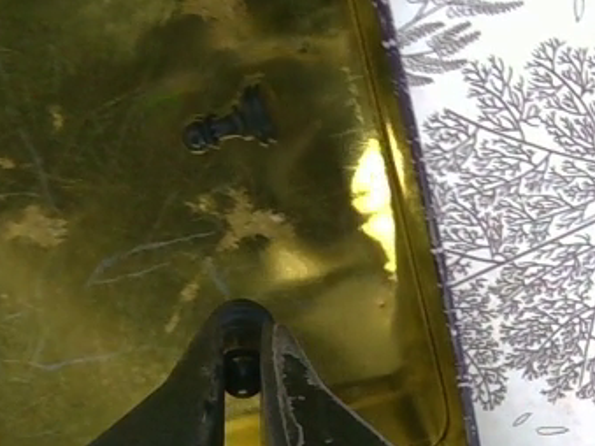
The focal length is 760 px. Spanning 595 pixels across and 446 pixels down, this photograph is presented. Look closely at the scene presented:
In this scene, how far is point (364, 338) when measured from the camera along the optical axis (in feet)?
0.676

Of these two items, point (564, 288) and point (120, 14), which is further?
point (564, 288)

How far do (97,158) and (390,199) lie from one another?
7.5 centimetres

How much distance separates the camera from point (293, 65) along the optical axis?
0.185 metres

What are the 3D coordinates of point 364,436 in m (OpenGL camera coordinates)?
(0.008, -0.025, -0.089)

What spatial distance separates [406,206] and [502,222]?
0.028 meters

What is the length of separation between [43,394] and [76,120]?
7.8 centimetres

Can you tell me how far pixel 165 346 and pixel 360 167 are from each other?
7.1cm

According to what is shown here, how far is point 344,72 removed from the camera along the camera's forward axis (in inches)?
7.32

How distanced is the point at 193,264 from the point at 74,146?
43mm

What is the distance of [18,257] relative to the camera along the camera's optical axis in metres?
0.196

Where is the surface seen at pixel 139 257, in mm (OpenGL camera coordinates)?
(-42, -9, -198)

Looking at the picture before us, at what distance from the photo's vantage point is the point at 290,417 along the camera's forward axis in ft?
0.307

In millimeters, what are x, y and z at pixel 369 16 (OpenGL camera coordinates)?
(16, 47, -176)

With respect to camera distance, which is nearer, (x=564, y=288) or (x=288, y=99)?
(x=288, y=99)

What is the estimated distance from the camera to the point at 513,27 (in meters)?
0.189

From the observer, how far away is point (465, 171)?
0.199m

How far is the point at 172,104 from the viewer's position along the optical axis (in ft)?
0.613

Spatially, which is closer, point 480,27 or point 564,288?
point 480,27

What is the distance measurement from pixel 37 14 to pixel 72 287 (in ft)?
0.229

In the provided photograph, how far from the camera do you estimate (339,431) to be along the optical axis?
0.090 meters
